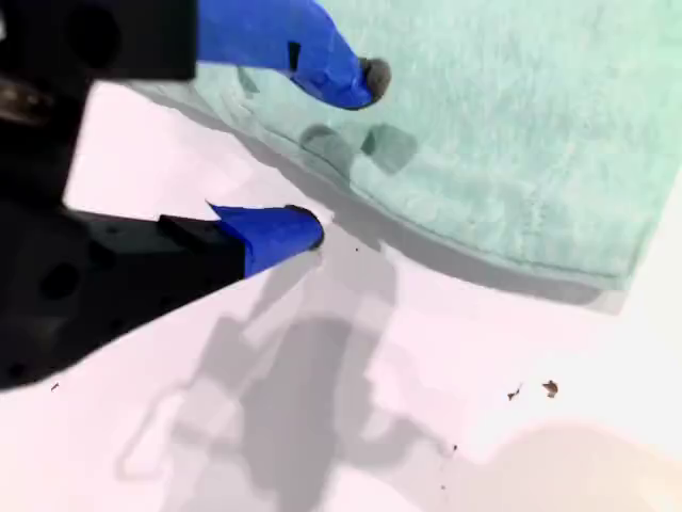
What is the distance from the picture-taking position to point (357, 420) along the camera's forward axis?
123 millimetres
